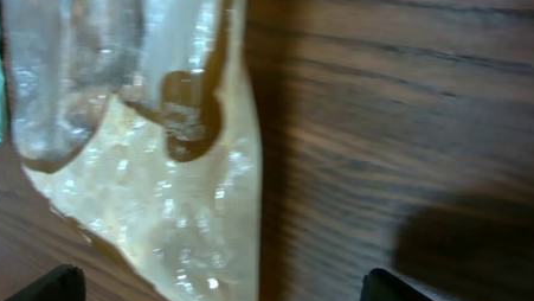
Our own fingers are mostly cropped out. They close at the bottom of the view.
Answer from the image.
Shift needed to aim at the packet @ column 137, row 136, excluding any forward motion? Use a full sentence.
To face the packet @ column 137, row 136 head-on, the hand should translate 0.026 m left and 0.026 m up.
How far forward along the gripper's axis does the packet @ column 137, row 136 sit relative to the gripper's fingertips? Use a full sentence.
The approach-axis offset between the TCP and the packet @ column 137, row 136 is 0.032 m.
